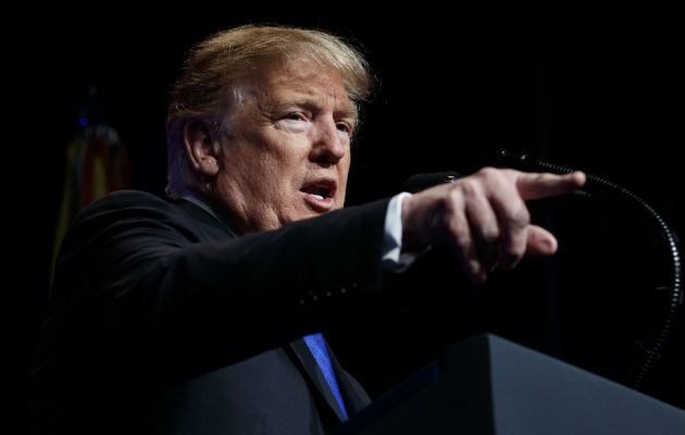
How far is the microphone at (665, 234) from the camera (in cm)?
489.3
